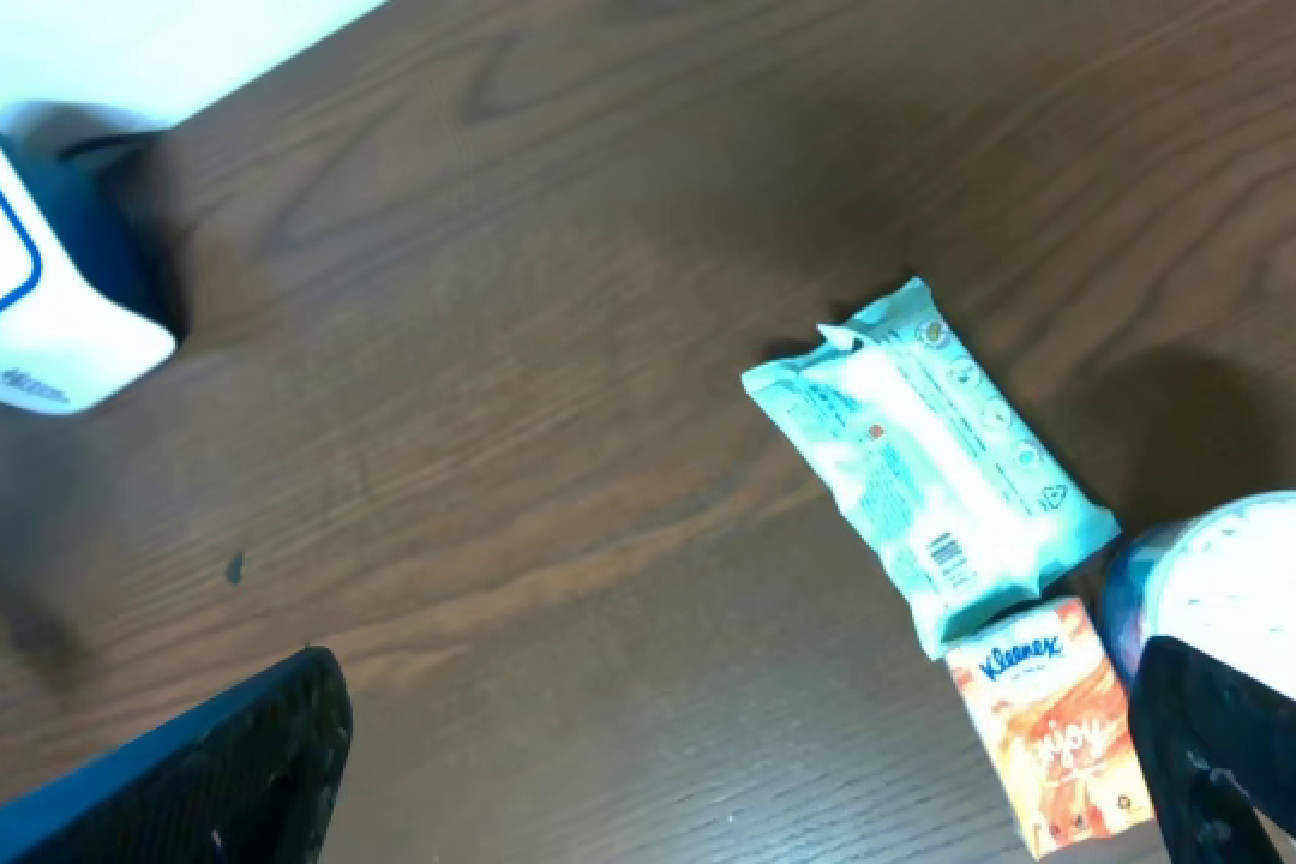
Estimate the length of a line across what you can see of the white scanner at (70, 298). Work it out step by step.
Physical span ~ 13.1 cm
Opposite edges: (70, 166), (70, 411)
Apparent span = 411 - 166 = 245 px
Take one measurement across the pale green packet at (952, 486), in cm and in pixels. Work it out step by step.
Physical span ~ 12.7 cm
Opposite edges: (841, 324), (1030, 599)
Apparent span = sqrt((1030 - 841)**2 + (599 - 324)**2) = 334 px
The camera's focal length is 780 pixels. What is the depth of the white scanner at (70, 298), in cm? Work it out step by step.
Depth = focal length * physical span / apparent span = 780 * 13.1 / 245 = 41.7 cm
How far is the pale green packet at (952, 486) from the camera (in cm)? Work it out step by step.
Depth = focal length * physical span / apparent span = 780 * 12.7 / 334 = 29.7 cm
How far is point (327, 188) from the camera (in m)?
0.420
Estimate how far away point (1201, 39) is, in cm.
32.6
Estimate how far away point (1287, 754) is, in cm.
7.0
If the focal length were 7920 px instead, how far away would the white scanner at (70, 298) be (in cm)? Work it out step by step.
Depth = focal length * physical span / apparent span = 7920 * 13.1 / 245 = 423.5 cm
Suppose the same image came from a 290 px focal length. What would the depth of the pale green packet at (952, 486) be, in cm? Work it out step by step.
Depth = focal length * physical span / apparent span = 290 * 12.7 / 334 = 11.0 cm
